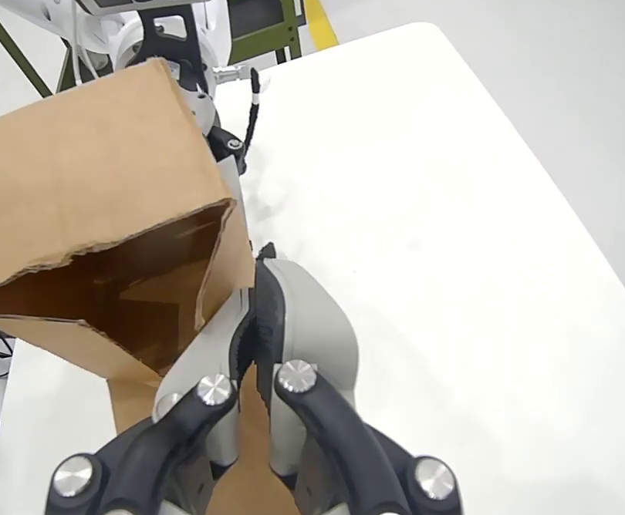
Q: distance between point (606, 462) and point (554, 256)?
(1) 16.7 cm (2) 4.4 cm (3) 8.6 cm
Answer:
1
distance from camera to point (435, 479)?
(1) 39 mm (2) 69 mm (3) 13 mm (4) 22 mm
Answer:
2
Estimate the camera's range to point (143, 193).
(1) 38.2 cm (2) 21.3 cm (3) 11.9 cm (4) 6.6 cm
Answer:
3
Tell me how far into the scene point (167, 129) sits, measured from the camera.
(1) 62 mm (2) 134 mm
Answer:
2
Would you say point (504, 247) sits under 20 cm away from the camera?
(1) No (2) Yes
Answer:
1
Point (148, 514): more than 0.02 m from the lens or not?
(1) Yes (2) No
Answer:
1
